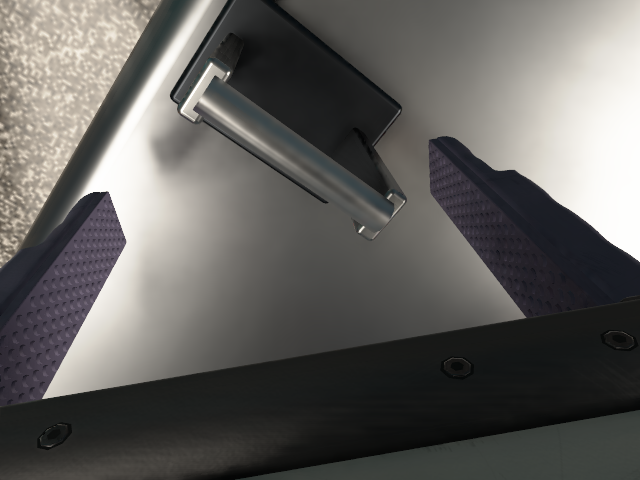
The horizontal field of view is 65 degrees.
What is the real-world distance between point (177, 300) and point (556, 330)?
9.17 inches

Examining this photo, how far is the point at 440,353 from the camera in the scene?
0.249 ft

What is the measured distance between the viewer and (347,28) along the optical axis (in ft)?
0.731

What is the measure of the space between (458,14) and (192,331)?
21.4 cm

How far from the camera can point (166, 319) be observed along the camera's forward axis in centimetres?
28.3

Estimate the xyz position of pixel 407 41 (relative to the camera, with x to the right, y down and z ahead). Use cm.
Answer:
(4.0, -9.0, 22.8)

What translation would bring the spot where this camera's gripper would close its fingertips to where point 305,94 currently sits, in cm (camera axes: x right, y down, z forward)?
(1.2, -4.5, 1.8)

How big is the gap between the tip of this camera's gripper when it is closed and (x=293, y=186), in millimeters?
49

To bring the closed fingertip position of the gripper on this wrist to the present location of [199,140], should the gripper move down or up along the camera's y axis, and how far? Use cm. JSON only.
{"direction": "up", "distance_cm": 2.8}

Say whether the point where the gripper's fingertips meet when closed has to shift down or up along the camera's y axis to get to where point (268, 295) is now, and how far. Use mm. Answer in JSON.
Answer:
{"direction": "down", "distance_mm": 51}

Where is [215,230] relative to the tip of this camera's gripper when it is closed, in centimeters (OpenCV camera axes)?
(-3.6, 1.5, 5.5)

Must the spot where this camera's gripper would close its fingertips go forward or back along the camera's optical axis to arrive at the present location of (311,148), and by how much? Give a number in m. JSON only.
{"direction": "back", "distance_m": 0.055}

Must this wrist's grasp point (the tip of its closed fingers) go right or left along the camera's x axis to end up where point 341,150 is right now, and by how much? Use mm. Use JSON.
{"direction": "right", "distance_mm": 28}

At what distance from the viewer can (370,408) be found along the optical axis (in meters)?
0.068

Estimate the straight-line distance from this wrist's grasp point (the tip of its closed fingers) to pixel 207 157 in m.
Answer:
0.055

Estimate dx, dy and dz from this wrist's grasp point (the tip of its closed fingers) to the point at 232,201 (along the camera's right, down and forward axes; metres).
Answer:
(-0.026, 0.000, 0.048)

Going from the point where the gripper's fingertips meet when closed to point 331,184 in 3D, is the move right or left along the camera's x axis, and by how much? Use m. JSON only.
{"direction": "right", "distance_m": 0.022}

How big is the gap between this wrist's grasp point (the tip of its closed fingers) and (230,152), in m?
0.050

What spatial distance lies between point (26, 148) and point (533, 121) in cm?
110.0

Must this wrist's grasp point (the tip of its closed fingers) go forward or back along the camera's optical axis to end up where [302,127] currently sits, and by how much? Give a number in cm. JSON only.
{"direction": "forward", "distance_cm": 2.4}
